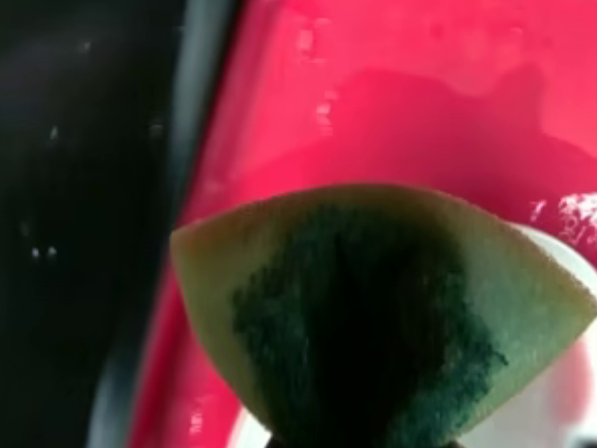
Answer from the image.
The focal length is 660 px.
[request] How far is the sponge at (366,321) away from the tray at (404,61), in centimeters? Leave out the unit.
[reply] 18
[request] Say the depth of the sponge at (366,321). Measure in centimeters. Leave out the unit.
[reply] 8
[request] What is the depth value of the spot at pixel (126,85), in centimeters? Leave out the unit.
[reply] 21
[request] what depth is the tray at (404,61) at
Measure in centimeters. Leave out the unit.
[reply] 24
